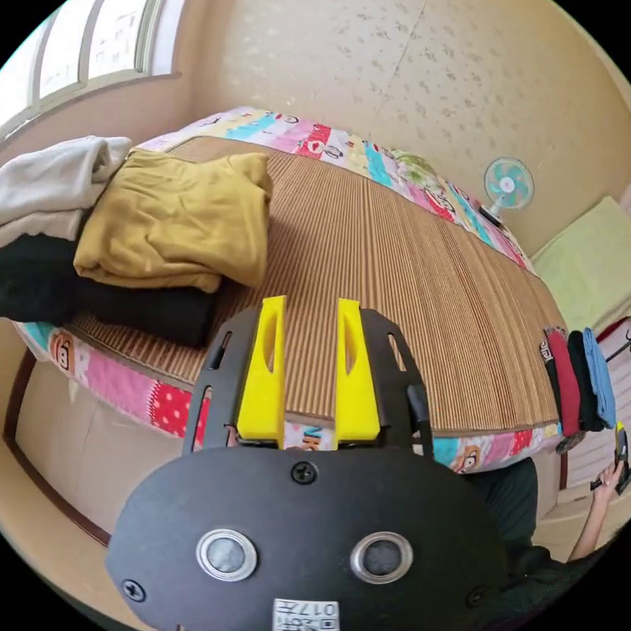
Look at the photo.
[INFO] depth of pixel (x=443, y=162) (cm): 123.2
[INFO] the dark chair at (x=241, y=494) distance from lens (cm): Not in the image.
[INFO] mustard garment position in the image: (x=177, y=216)
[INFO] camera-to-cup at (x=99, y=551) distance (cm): Not in the image.
